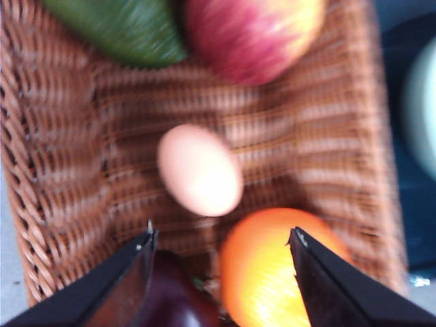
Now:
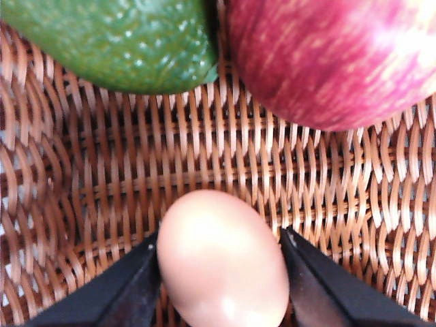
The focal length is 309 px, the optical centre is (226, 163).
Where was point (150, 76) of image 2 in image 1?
[146, 55]
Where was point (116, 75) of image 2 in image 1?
[127, 54]
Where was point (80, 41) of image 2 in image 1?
[109, 36]
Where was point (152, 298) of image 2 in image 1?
on the gripper
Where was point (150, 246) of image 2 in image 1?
on the gripper
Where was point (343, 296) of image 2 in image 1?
on the gripper
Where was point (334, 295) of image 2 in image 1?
on the gripper
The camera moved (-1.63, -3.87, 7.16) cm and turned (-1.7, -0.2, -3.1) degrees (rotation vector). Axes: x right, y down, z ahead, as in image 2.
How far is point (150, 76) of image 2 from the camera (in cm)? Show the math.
Match in image 1: (146, 55)
Lens distortion: small
Without the rotation = (146, 55) rotated by (1.7, 0.2, 3.1) degrees = (153, 40)
Shift in y = 40 - 76 = -36 px
Pixels from centre = 40 - 163 = -123 px
Depth = (focal length * move down - pixels from centre * move ahead) / shift = (309 * (-3.87) - (-123) * 7.16) / (-36) = (-1195.83 - (-880.68)) / (-36) = -315.15 / (-36) = 8.8 cm
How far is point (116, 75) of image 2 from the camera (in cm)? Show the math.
Match in image 1: (127, 54)
Lens distortion: small
Without the rotation = (127, 54) rotated by (1.7, 0.2, 3.1) degrees = (133, 38)
Shift in y = 38 - 75 = -37 px
Pixels from centre = 38 - 163 = -125 px
Depth = (focal length * move down - pixels from centre * move ahead) / shift = (309 * (-3.87) - (-125) * 7.16) / (-37) = (-1195.83 - (-895)) / (-37) = -300.83 / (-37) = 8.1 cm
